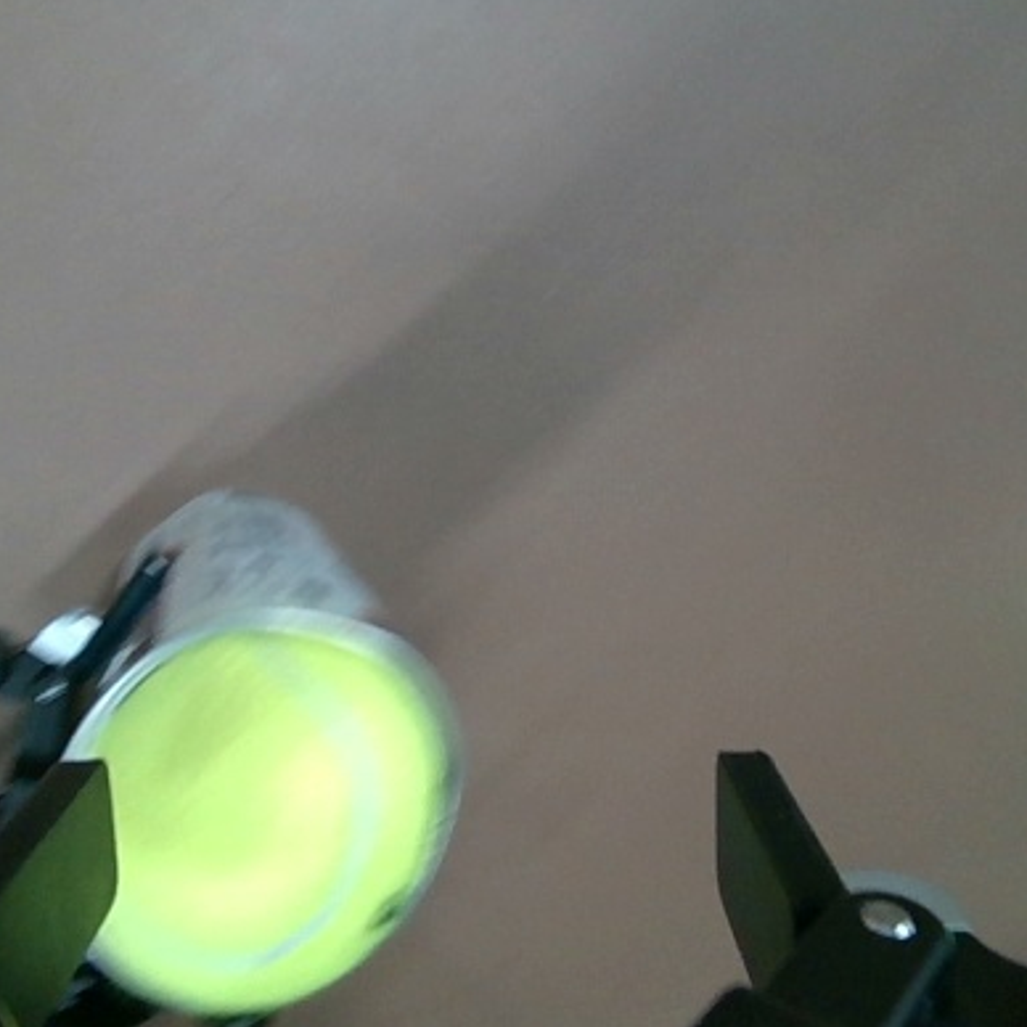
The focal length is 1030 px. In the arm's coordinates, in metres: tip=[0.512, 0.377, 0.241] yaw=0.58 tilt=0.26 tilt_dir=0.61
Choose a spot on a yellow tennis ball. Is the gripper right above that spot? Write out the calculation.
Yellow tennis ball: pixel (276, 747)
Where the gripper would land: (357, 637)
Offset right in the picture ≈ -0.019 m
Offset up in the picture ≈ -0.021 m
Picture right, in the arm's axes = (cos(yaw), sin(yaw)) = (cos(0.58), sin(0.58)) = (0.836, 0.548)
Picture up, in the arm's axes = (-sin(yaw), cos(yaw)) = (-0.548, 0.836)
Move = offset right × picture right + offset up × picture up = -0.019 × (0.836, 0.548) + (-0.021) × (-0.548, 0.836) = (-0.004, -0.028) m
Goal = tip + move = (0.512, 0.377) + (-0.004, -0.028) = (0.508, 0.349) m
Distance to move = √((-0.004)² + (-0.028)²) = 0.028 m
Lined up (within 0.02 m)? 0.028 ≥ 0.02, so no
